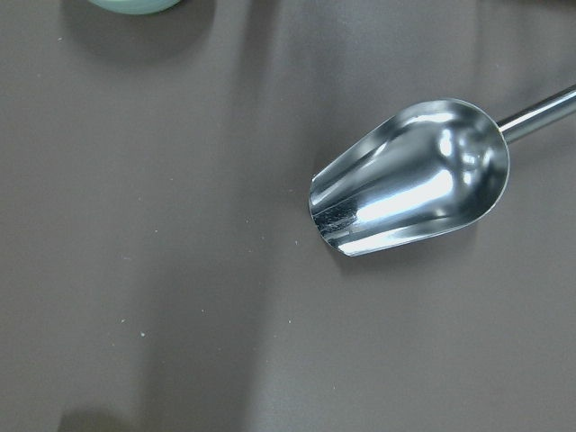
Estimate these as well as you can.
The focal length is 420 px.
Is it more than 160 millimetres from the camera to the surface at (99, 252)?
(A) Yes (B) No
A
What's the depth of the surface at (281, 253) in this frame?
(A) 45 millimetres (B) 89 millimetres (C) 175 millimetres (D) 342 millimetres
D
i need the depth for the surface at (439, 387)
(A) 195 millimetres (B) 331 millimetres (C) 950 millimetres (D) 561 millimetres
B
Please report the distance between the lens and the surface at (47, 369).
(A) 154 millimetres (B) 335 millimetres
B
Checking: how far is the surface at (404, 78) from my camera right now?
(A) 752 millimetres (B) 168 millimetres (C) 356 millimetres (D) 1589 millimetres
C
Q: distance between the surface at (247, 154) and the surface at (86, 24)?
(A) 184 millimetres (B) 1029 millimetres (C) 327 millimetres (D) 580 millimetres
A
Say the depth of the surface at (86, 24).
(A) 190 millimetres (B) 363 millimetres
B
